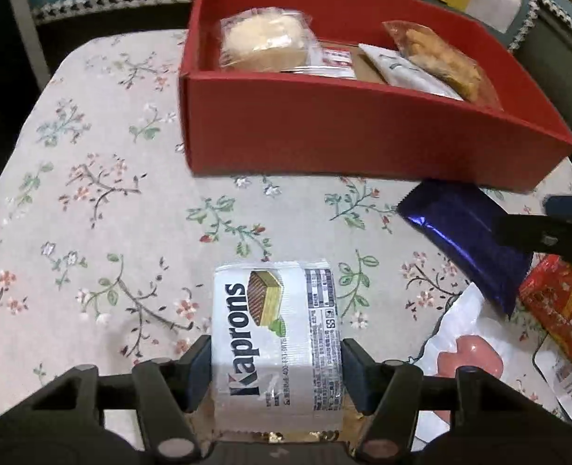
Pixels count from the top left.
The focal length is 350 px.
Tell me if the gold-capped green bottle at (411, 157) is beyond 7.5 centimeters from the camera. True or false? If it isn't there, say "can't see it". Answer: can't see it
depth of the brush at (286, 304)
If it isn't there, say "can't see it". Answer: can't see it
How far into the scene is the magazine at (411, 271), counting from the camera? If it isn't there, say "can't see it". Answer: can't see it
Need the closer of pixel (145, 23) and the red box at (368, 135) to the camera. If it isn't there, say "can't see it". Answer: the red box at (368, 135)
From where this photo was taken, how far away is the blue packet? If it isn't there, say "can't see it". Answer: 20.0 centimeters
